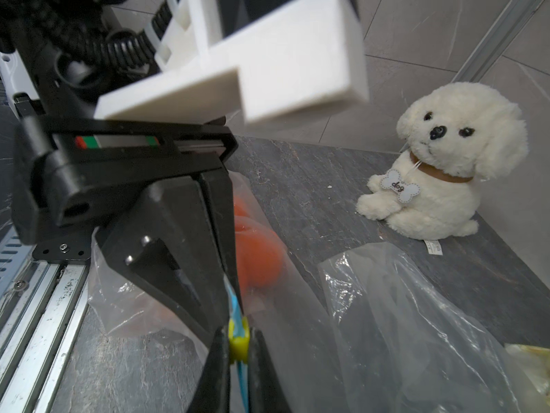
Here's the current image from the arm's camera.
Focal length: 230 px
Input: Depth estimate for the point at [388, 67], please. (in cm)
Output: Around 57.8 cm.
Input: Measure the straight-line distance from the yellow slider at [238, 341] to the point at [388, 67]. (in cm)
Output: My estimate is 66.3 cm.
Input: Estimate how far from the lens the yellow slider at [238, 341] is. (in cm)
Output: Close to 8.4 cm.
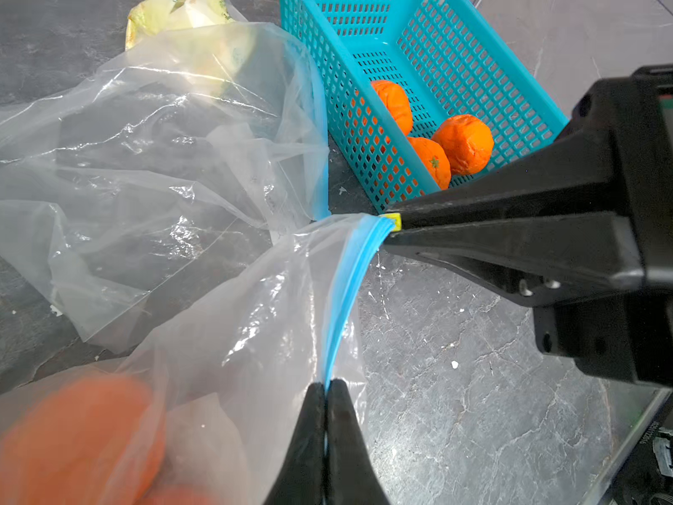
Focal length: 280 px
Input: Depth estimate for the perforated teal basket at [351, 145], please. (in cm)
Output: Around 30.0 cm.
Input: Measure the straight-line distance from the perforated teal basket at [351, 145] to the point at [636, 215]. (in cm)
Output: My estimate is 24.7 cm.
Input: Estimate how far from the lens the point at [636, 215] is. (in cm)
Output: Close to 8.4 cm.
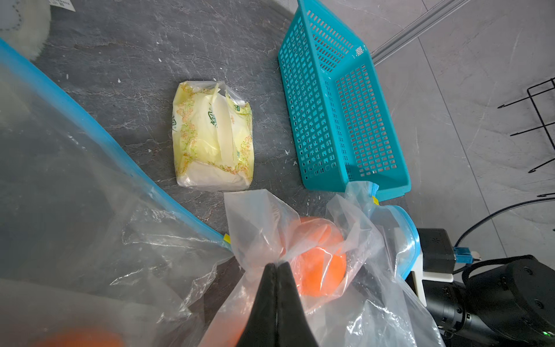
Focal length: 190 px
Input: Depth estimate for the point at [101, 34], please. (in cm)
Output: Around 21.4 cm.
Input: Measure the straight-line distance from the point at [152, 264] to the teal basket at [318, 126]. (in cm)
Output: My estimate is 26.6 cm.
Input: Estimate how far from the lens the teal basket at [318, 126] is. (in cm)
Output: Close to 30.6 cm.
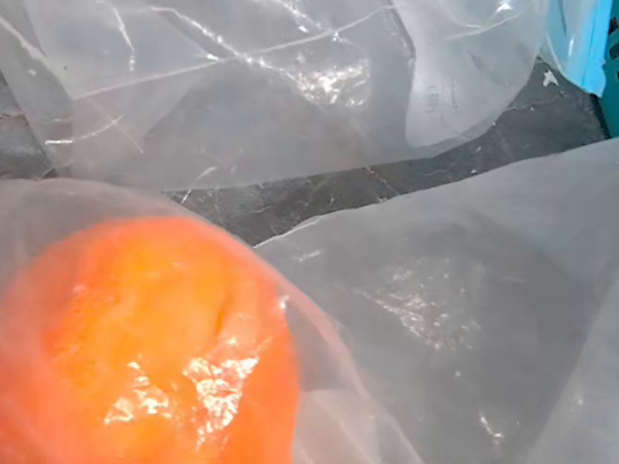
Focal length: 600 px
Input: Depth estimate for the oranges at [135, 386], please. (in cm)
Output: Around 9.7 cm.
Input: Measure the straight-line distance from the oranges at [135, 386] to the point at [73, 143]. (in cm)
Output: My estimate is 9.2 cm.
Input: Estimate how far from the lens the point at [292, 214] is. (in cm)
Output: Close to 19.5 cm.
